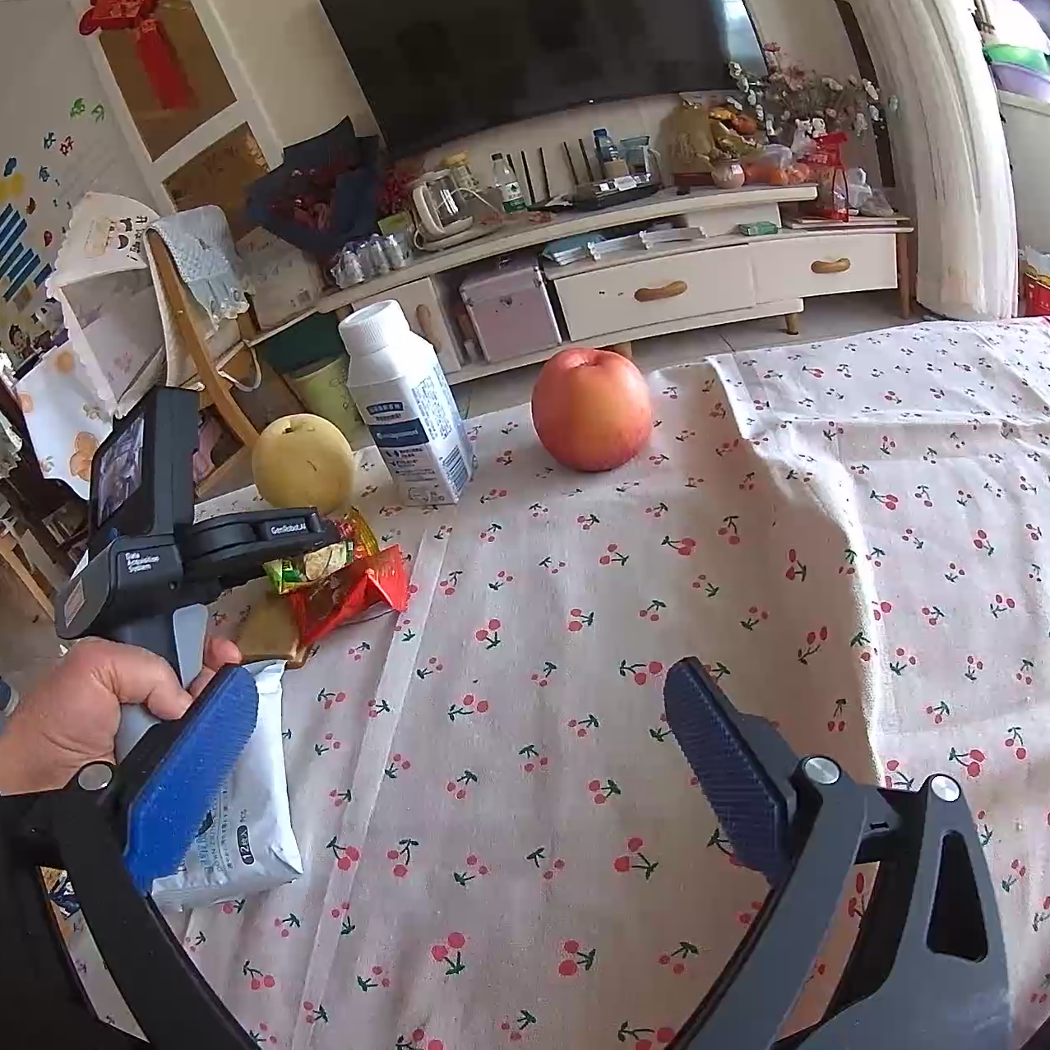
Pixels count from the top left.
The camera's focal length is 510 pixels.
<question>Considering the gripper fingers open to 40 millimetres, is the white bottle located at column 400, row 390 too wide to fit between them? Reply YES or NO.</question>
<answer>YES</answer>
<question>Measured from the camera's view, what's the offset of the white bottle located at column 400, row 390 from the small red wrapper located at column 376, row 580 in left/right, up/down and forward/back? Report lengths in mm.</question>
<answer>10 right, then 108 up, then 17 forward</answer>
